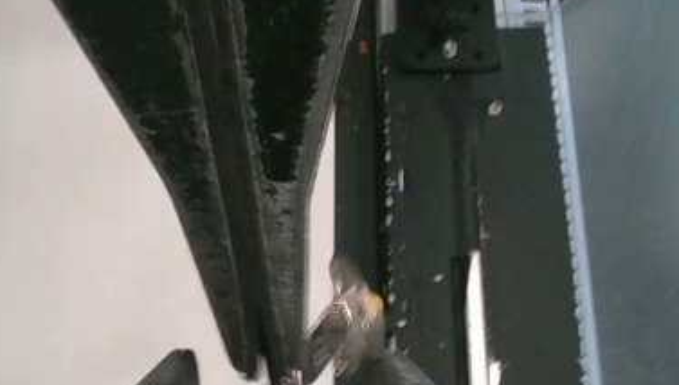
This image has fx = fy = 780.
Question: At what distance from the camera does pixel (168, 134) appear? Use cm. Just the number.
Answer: 9.6

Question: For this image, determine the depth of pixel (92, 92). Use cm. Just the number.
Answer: 55.0

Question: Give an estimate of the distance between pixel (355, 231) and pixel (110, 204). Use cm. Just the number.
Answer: 16.6

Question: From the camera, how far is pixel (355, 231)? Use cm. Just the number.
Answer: 52.0

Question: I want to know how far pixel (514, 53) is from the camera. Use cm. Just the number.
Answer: 57.0

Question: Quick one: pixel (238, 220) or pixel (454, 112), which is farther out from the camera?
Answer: pixel (454, 112)

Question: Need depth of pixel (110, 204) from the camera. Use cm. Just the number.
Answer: 51.5

